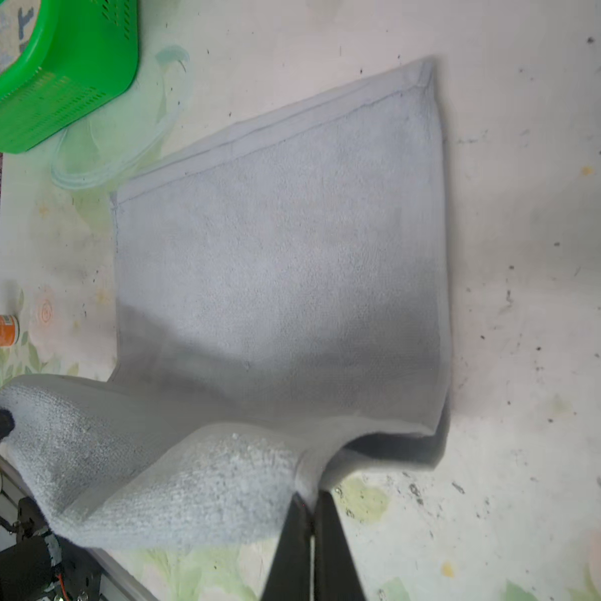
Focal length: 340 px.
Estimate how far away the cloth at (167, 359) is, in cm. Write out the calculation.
Actual size ≈ 33.5 cm
Opposite edges: (13, 415), (445, 261)
Size in pixels = sqrt((445 - 13)^2 + (415 - 261)^2) = 459 px
Depth = focal length * actual size / size in pixels = 340 * 33.5 / 459 = 24.8 cm
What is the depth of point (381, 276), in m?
0.225
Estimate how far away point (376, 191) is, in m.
0.226
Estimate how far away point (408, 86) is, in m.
0.212
